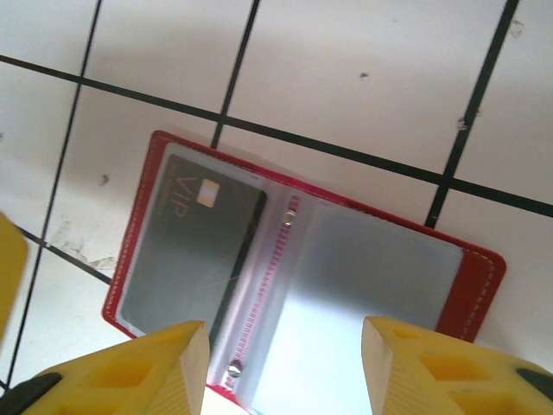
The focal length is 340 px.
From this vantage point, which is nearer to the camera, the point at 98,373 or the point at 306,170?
the point at 98,373

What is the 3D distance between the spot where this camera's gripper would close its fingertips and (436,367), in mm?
39

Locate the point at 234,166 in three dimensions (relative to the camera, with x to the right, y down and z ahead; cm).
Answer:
(-1.8, -1.9, 14.6)

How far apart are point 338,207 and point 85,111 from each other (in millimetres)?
156

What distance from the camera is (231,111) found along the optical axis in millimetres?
158

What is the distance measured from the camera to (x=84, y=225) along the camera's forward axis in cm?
19.3

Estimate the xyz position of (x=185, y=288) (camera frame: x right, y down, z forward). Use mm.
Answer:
(-41, 35, 155)

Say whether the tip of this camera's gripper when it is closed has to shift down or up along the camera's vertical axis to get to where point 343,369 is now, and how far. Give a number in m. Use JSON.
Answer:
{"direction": "down", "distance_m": 0.028}

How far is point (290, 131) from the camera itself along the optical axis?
5.77 inches

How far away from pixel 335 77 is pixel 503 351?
0.390 ft

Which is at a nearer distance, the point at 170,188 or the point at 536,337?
the point at 536,337

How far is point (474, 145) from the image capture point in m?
0.120

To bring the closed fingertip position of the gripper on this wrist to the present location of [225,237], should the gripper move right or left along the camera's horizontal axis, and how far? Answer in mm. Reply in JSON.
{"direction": "left", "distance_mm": 24}

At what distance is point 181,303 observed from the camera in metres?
0.156

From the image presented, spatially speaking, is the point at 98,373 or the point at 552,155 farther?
the point at 552,155

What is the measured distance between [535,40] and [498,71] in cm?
1.4

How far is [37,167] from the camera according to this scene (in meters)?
0.209

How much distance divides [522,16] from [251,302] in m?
0.144

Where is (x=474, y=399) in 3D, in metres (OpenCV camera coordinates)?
(0.034, 0.032, 0.057)

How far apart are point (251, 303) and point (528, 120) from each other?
12.3 centimetres

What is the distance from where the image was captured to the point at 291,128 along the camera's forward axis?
14.6 centimetres

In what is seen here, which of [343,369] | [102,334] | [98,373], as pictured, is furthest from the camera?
[102,334]

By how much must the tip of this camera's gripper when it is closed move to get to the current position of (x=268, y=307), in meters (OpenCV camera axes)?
(-0.005, 0.006, 0.051)

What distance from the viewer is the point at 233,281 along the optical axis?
14.6 cm

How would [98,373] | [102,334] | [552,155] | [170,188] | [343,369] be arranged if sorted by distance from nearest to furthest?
1. [98,373]
2. [552,155]
3. [343,369]
4. [170,188]
5. [102,334]

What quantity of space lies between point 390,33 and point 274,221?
8.7 centimetres

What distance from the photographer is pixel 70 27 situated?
19.9 centimetres
